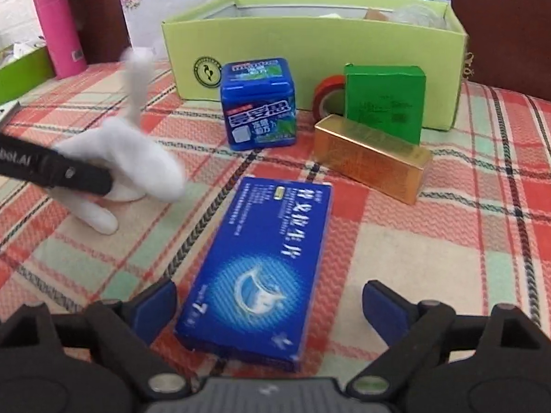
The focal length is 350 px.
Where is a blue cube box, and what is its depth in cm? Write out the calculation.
Pixel: (258, 105)
Edge pixels: (222, 108), (295, 101)
Apparent size = sqrt((295 - 222)**2 + (108 - 101)**2) = 73 px
Real size ~ 5.3 cm
Distance = focal length * real size / apparent size = 350 * 5.3 / 73 = 25.4 cm
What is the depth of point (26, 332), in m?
0.07
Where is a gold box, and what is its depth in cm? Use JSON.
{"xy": [375, 159], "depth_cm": 21.4}
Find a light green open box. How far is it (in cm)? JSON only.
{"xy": [314, 37], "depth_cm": 25.6}
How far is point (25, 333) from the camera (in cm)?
6.9
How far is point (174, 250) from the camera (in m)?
0.20
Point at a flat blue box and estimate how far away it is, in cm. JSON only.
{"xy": [263, 266], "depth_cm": 16.0}
